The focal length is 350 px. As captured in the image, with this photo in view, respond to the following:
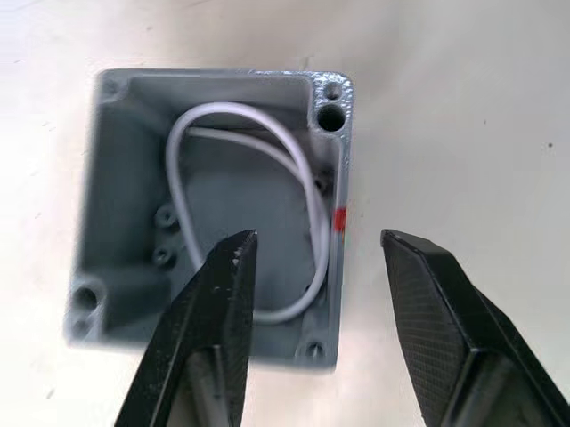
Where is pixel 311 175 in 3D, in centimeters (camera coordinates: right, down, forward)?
(0.7, -1.1, 10.7)

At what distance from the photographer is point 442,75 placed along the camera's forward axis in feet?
0.445

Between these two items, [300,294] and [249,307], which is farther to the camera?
[300,294]

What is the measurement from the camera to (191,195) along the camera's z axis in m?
0.126

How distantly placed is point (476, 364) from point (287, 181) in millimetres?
79

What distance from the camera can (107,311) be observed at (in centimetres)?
9.9

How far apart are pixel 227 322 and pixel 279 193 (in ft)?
0.216

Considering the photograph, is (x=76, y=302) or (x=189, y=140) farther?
(x=189, y=140)

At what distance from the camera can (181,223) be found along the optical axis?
121 millimetres

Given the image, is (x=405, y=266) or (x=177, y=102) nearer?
(x=405, y=266)

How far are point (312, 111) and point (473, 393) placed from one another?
70 millimetres

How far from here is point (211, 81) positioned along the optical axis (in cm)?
9.6

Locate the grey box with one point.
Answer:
(134, 178)

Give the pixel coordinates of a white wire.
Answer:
[173,161]

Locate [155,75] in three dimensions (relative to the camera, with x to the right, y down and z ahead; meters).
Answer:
(-0.036, -0.037, 0.095)

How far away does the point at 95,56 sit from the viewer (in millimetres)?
154

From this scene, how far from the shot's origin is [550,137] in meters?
0.131

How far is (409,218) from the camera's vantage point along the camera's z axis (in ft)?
0.423
